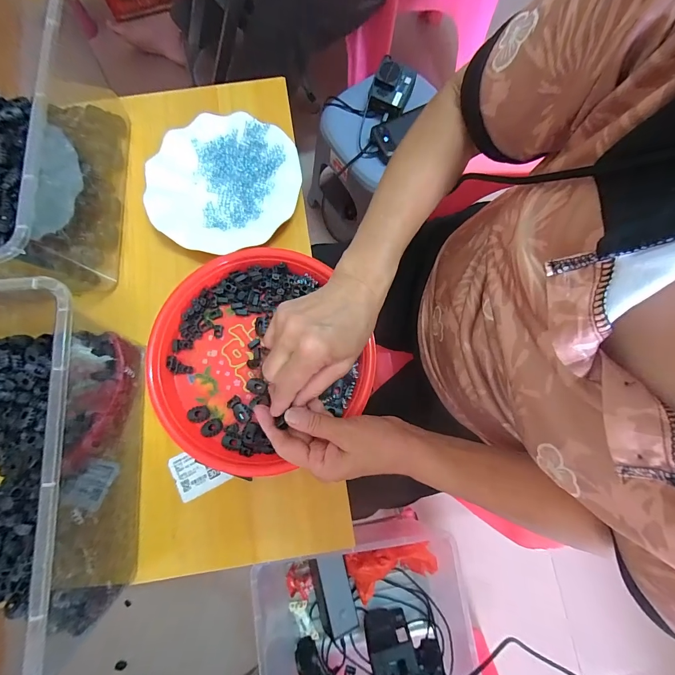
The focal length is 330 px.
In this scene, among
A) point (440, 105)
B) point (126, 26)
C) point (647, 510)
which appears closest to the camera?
point (647, 510)

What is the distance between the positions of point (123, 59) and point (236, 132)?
40.53 inches

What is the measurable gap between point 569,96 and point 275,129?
0.316 m

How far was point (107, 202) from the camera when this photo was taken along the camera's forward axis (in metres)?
0.408

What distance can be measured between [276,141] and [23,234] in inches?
11.02

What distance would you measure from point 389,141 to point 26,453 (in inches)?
28.06

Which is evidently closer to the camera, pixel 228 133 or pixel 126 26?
pixel 228 133

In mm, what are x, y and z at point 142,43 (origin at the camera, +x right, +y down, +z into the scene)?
(-603, -910, 1020)

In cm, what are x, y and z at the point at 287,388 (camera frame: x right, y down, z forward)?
(-4.0, 4.1, 26.6)

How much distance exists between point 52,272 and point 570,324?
0.494 meters

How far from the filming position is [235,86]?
45.8 cm

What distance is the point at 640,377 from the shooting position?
0.617 ft

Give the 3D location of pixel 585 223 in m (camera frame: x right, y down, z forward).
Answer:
(0.152, -0.070, 0.202)

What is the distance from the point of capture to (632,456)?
183 millimetres

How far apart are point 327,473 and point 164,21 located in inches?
55.14

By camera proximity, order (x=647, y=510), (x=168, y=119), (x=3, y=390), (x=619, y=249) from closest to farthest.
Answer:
1. (x=619, y=249)
2. (x=647, y=510)
3. (x=3, y=390)
4. (x=168, y=119)

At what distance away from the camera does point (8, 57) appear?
1.126 meters

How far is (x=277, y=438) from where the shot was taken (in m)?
0.289

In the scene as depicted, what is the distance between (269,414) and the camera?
29.9 centimetres

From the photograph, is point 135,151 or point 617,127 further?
point 135,151

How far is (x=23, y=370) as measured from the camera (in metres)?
0.343

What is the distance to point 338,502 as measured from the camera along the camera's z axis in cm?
36.2

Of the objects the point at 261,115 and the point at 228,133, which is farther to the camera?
the point at 261,115
